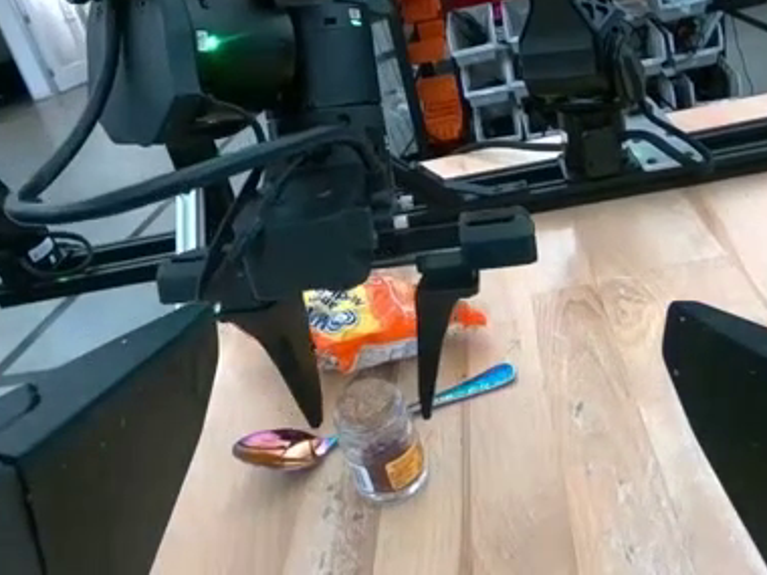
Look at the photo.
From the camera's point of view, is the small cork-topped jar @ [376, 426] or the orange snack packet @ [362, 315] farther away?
The farther one is the orange snack packet.
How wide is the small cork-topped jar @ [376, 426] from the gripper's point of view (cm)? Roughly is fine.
Somewhere near 4 centimetres.
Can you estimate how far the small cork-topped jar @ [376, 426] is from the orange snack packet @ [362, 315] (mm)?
About 97 millimetres apart.
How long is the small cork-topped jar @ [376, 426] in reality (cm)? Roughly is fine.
Probably 6 centimetres.
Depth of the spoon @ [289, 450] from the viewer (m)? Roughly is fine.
I'd say 0.37 metres.
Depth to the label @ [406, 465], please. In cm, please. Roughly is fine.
Roughly 33 centimetres.
